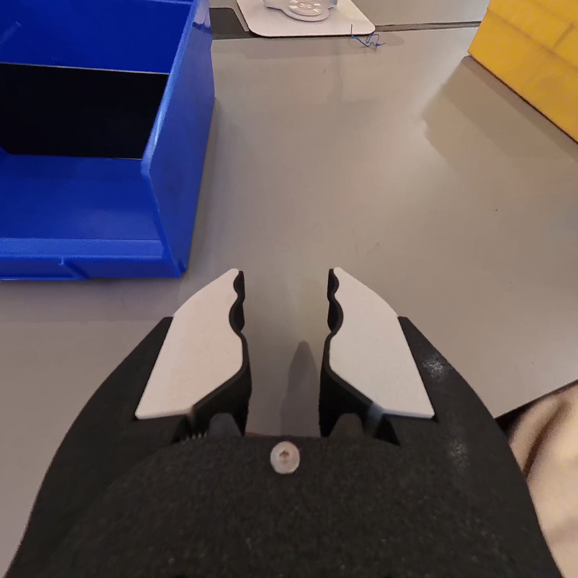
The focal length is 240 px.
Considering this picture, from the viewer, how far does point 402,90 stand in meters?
0.355

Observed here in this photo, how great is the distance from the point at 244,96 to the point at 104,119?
0.179 metres

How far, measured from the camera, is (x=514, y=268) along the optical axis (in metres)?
0.229

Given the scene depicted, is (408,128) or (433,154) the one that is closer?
(433,154)

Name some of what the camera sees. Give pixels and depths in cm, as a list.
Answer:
- blue bin (174,156): 15.0 cm

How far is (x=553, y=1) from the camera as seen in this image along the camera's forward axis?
1.002ft

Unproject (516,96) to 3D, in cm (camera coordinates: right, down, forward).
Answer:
(34.9, -29.5, 37.1)

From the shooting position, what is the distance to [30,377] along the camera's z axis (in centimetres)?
16.0

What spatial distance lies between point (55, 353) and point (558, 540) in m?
0.349

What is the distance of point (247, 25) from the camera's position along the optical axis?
404 millimetres

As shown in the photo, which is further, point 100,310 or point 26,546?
point 100,310

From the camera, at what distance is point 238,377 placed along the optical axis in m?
0.069

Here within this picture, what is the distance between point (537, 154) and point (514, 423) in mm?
333

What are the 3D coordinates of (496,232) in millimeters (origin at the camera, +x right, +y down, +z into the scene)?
(211, -58, 247)

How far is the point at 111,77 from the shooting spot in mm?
187

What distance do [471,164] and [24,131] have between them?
18.26 inches

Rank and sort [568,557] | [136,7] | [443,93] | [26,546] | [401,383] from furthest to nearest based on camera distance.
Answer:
1. [443,93]
2. [136,7]
3. [568,557]
4. [401,383]
5. [26,546]

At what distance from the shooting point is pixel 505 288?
0.218 metres
